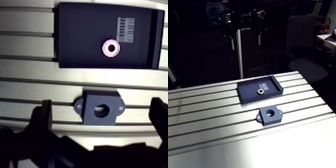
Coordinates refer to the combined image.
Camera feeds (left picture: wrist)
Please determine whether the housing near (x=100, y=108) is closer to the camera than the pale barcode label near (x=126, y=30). no
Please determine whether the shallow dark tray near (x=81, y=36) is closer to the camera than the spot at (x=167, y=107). no
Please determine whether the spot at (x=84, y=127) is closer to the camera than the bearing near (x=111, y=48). no
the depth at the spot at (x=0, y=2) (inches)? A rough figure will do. about 14 inches
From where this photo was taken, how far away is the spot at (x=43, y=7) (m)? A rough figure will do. about 0.37 metres
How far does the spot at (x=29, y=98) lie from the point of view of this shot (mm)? about 437 millimetres
